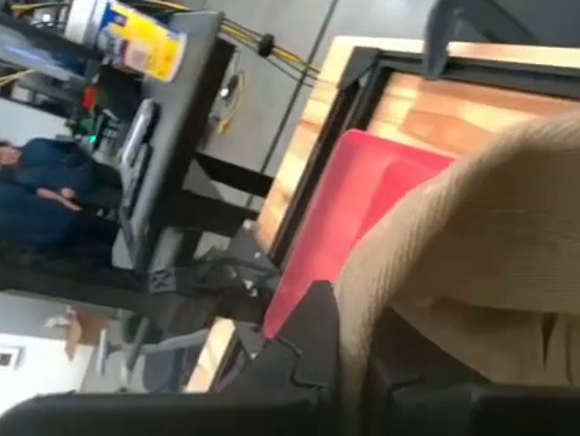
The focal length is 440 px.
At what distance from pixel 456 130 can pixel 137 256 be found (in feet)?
2.723

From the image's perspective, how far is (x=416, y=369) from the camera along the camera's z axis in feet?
0.208

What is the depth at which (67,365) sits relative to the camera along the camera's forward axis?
18.317 ft

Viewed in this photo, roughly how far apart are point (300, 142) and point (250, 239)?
17.8 cm

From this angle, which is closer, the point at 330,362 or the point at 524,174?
the point at 330,362

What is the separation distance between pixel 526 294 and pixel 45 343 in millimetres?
6454

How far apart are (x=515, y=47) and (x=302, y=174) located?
0.349 meters

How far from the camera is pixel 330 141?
617mm

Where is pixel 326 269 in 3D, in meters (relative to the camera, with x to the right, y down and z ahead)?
(0.046, 0.064, 0.547)

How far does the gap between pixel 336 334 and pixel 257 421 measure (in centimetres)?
4.4

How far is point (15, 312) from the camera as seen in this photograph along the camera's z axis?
5.447m

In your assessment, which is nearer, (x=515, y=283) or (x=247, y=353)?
(x=515, y=283)

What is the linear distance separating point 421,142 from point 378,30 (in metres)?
1.920

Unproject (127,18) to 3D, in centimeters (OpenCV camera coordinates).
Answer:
(-31.6, -38.7, 86.4)

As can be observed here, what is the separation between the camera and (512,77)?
0.386 metres

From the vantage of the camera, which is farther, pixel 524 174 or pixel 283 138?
pixel 283 138

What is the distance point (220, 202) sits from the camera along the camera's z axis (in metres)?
0.948

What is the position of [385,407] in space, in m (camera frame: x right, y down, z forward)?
(0.014, 0.028, 0.065)

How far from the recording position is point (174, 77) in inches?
36.84

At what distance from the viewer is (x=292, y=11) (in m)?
3.087

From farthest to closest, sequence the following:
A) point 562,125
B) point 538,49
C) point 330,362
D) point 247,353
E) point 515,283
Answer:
point 247,353 → point 538,49 → point 515,283 → point 562,125 → point 330,362

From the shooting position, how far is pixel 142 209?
0.901 meters

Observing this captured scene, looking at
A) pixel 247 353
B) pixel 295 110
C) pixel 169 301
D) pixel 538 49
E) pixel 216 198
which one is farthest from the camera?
pixel 295 110
